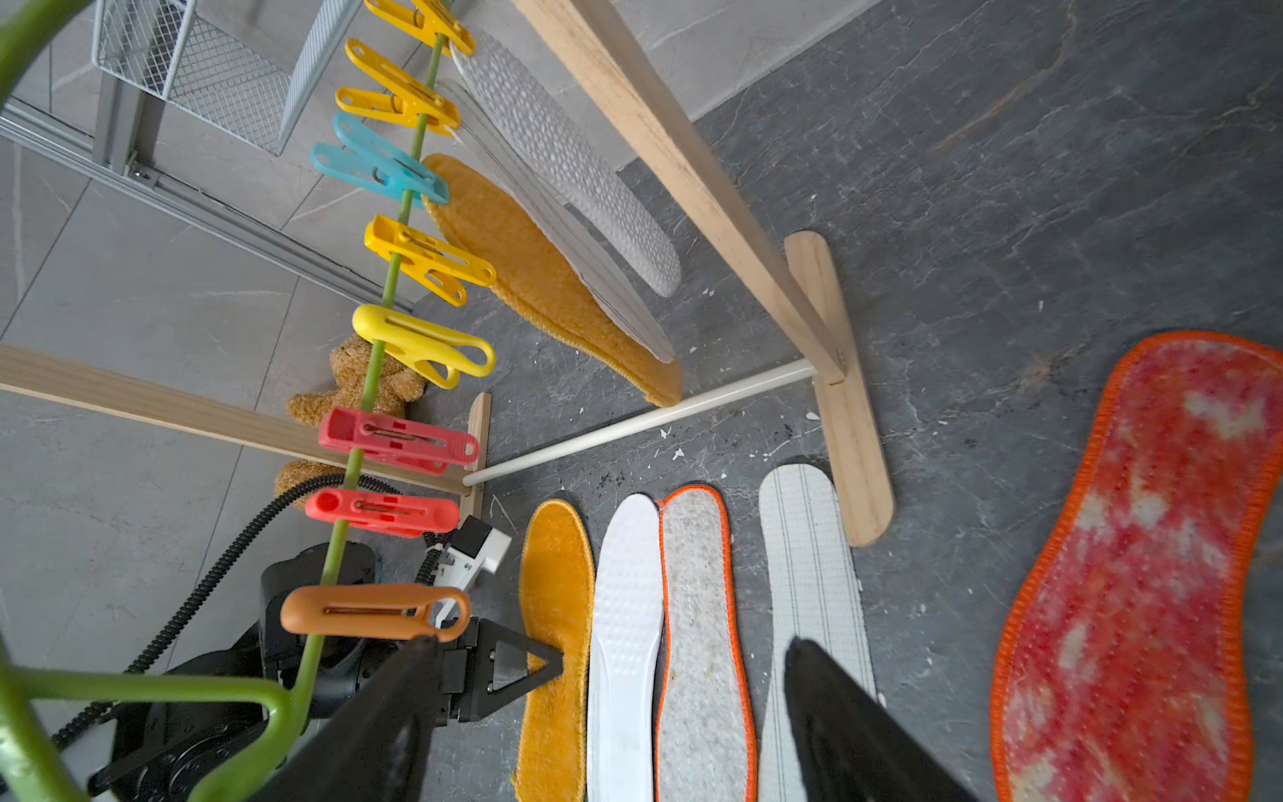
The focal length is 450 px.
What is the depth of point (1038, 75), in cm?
29.2
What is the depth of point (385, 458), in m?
0.185
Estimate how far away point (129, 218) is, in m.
0.634
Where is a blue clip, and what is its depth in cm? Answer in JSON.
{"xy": [371, 165], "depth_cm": 20.2}
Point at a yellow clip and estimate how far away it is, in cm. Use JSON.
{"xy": [411, 101], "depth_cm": 21.7}
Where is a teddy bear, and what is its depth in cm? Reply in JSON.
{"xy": [403, 385], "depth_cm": 71.6}
